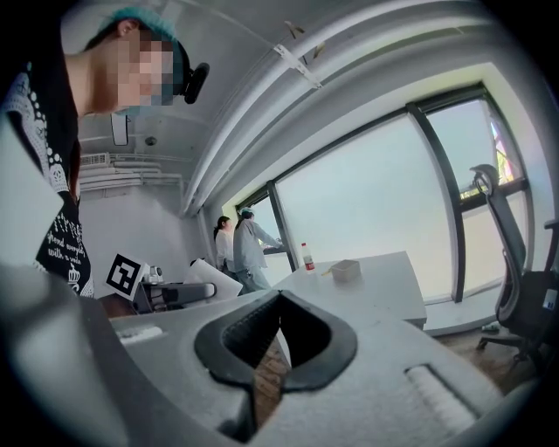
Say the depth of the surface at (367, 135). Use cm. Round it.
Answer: About 94cm
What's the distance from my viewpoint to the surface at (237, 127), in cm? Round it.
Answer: About 100cm
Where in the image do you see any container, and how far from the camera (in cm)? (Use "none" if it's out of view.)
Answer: (347, 270), 60cm
